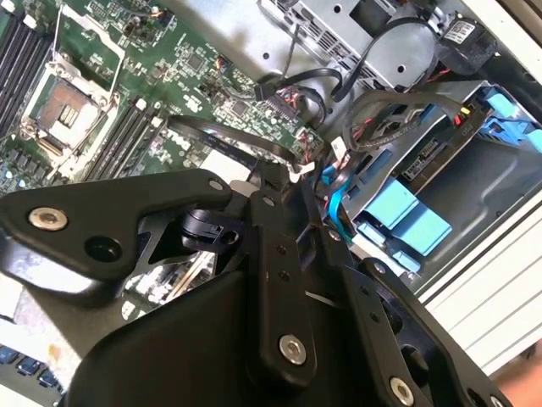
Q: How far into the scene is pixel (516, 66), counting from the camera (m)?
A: 0.185 meters from the camera.
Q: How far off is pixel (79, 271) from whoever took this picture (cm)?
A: I'd say 6.1 centimeters.
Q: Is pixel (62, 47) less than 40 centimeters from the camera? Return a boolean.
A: true
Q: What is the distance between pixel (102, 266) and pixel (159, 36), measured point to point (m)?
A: That's roughly 0.304 meters.
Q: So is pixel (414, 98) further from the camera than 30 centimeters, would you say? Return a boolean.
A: false
